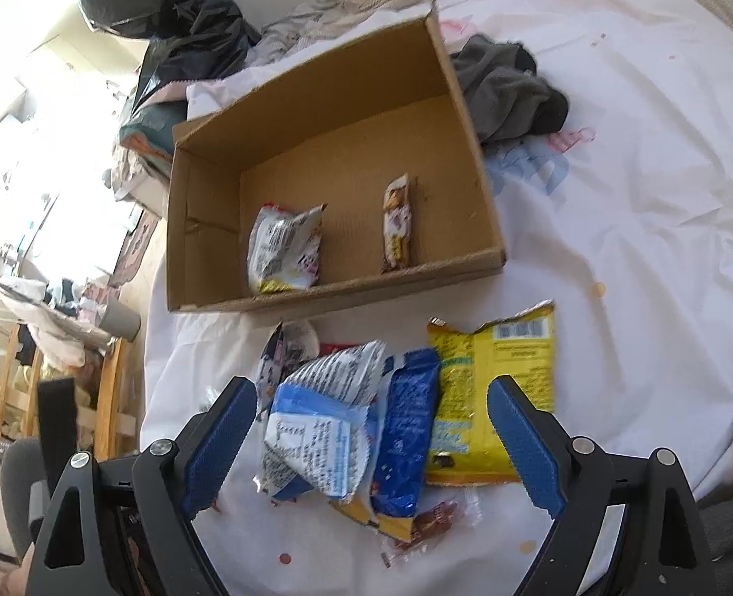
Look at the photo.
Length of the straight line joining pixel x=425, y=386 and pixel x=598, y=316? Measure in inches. 4.9 in
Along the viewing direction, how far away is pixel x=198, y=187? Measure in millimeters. 307 mm
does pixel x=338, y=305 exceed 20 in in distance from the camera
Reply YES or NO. NO
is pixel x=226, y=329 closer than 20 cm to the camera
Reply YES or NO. NO
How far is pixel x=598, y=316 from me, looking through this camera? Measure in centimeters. 17.4 cm
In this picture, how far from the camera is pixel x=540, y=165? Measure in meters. 0.247 m
